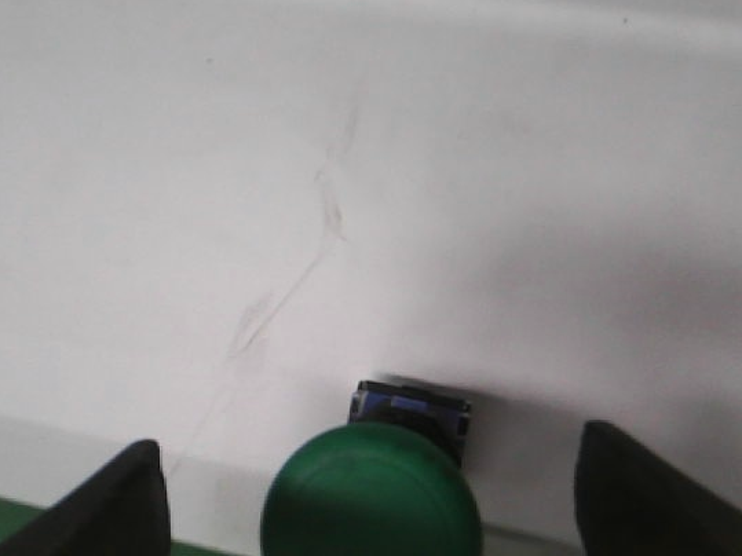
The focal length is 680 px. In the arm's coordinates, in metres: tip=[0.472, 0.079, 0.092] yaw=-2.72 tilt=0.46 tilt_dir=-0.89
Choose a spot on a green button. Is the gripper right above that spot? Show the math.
Green button: at (372, 527)
Where the gripper would land: (382, 483)
Gap right in the image ≈ -0.002 m
Gap up in the image ≈ -0.007 m
Image right, in the arm's axes = (cos(yaw), sin(yaw)) = (cos(-2.72), sin(-2.72)) = (-0.912, -0.409)
Image up, in the arm's axes = (-sin(yaw), cos(yaw)) = (0.409, -0.912)
Move = gap right × image right + gap up × image up = -0.002 × (-0.912, -0.409) + (-0.007) × (0.409, -0.912) = (-0.001, 0.007) m
Goal = tip + move = (0.472, 0.079) + (-0.001, 0.007) = (0.471, 0.086) m
Length of the move = √((-0.001)² + 0.007²) = 0.007 m
Lined up (within 0.02 m)? 0.007 < 0.02, so yes
